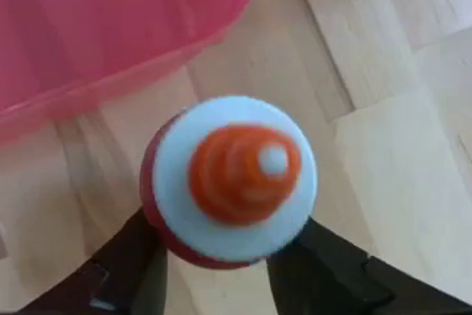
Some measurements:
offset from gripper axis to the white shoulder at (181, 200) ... 11 mm left; 25 mm up
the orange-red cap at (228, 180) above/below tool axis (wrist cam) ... 29 mm up
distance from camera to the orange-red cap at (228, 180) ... 65 mm
